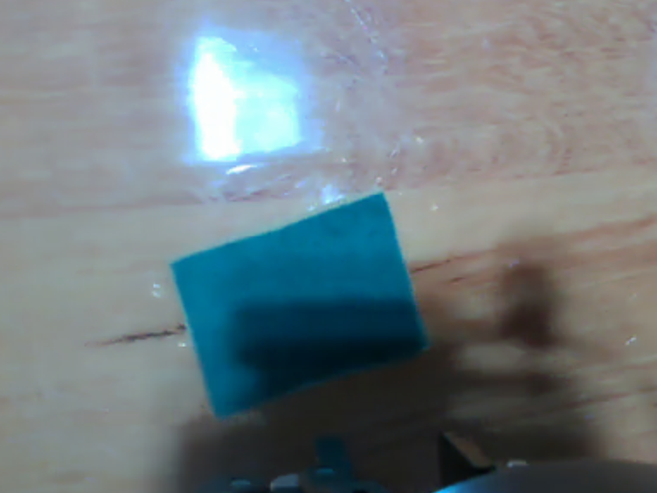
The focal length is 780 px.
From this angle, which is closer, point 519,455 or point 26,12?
point 26,12

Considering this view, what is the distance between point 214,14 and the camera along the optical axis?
0.334 metres

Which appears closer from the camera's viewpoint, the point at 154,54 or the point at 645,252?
the point at 154,54

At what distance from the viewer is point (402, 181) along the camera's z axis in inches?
13.66

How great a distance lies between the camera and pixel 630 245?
1.177 ft

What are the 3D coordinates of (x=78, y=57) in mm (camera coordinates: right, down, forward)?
(-107, -81, 330)

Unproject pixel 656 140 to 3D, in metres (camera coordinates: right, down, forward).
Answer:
(0.141, -0.046, 0.356)

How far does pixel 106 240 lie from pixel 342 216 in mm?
104

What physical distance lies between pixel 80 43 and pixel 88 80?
1.5 centimetres

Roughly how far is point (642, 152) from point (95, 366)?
0.258m

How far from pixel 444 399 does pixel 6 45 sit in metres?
0.246

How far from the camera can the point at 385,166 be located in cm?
34.6

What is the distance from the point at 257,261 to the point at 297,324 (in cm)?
3.3

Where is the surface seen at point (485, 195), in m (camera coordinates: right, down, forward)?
(0.068, -0.022, 0.351)

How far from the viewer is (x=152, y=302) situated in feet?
1.114

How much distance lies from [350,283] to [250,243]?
4.7cm

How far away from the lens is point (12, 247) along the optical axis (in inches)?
13.07

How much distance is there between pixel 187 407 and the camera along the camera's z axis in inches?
13.53

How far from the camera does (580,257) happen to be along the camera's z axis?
0.357 metres

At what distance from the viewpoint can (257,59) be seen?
33.7 cm

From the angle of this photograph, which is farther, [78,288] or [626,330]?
[626,330]
